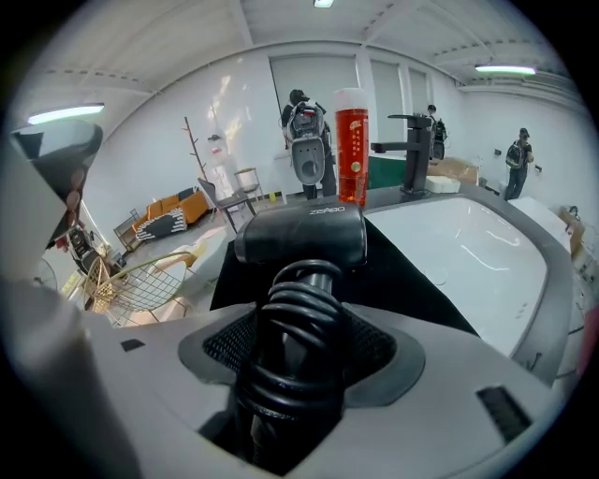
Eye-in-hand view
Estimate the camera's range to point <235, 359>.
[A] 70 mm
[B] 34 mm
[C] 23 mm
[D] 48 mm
A
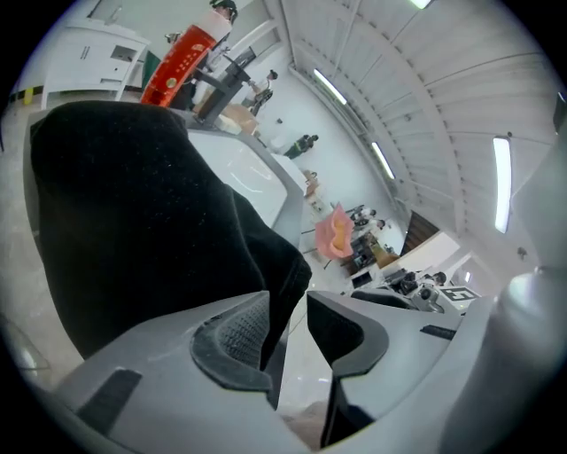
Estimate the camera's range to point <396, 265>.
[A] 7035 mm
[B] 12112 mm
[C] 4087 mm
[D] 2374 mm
D
